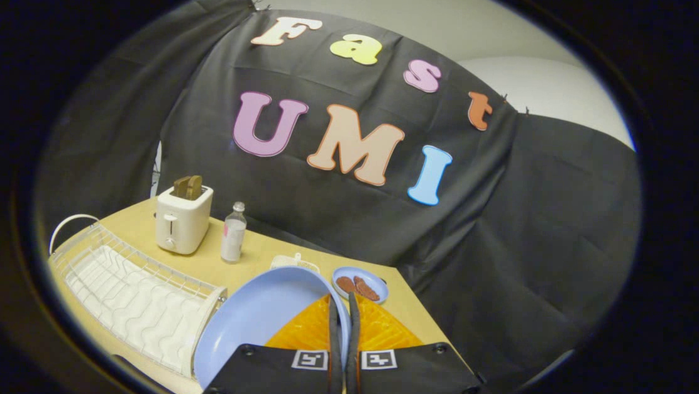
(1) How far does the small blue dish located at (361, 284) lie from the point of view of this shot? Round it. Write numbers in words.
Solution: fifty-nine centimetres
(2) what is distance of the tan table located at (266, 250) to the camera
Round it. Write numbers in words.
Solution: sixty-one centimetres
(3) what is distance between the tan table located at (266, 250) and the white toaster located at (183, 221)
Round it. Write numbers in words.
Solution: thirty centimetres
